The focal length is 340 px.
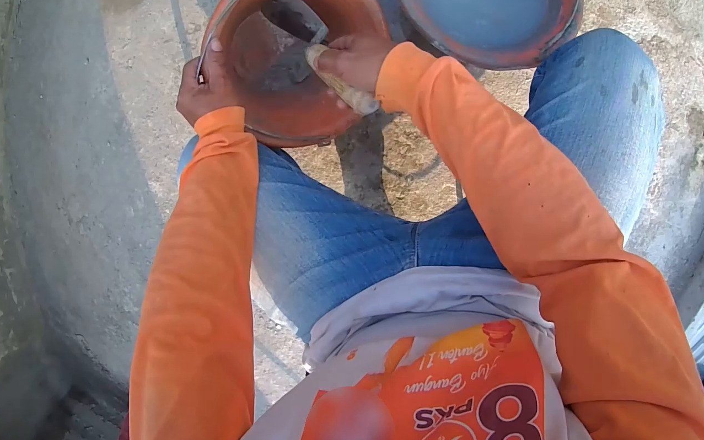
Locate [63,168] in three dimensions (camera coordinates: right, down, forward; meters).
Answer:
(-0.875, -0.156, 0.741)

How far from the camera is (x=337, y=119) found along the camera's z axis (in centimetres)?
47.1

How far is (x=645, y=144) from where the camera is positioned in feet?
0.743

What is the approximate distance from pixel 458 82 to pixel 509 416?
23.7 centimetres

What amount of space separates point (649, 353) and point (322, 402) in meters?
0.222

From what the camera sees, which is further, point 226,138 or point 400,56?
point 226,138

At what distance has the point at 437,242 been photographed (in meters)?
0.347

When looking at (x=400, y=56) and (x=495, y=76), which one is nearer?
(x=400, y=56)

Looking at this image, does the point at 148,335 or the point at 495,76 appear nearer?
the point at 148,335

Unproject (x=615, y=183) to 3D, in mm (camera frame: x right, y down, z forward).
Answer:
(244, -34, 242)

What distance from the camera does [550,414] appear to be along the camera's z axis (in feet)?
0.492

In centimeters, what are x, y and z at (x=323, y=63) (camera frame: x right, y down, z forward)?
(-2.7, -15.0, 30.0)

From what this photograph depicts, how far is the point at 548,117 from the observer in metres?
0.278

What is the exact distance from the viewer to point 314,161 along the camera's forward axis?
0.626 m

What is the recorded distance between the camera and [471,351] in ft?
0.712

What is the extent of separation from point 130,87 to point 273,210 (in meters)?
0.575

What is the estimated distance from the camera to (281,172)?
1.315 ft

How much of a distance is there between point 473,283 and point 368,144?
0.367m

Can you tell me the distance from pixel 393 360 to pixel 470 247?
0.461 feet

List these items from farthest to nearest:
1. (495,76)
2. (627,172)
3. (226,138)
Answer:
(495,76), (226,138), (627,172)

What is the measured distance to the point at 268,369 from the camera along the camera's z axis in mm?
896

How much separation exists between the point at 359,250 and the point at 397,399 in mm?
196

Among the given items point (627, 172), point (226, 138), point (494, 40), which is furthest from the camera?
point (494, 40)
